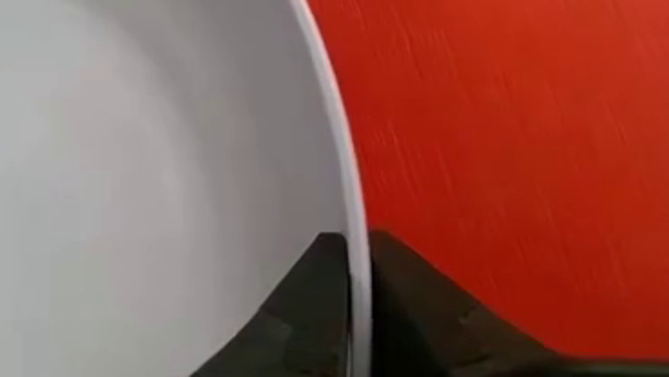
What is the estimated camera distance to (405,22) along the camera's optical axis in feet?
0.435

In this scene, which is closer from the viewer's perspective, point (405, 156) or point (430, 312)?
point (430, 312)

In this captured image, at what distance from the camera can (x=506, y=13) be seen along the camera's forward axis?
126 millimetres

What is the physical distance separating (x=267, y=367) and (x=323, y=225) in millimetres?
55

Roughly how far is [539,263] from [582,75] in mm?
39

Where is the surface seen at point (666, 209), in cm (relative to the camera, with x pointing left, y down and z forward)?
(-6.2, 0.4, 11.5)

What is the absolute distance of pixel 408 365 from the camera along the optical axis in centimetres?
7.2

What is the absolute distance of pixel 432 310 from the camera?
7.4cm

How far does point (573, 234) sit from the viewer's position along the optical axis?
119 millimetres

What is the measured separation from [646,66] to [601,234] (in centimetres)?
3.4

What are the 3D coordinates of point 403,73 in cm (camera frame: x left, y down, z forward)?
(-1.5, -2.6, 13.2)

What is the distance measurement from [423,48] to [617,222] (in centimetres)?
5.3

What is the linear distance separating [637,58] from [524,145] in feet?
0.088

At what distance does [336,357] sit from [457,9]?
91mm

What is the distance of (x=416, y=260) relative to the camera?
3.62 inches

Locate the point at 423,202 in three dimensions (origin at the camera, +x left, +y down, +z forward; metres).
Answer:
(-0.019, 0.003, 0.129)

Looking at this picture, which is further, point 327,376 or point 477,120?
point 477,120

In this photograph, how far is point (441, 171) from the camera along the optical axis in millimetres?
128

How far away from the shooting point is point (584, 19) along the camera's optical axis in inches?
4.78

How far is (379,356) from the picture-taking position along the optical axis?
8.6 cm
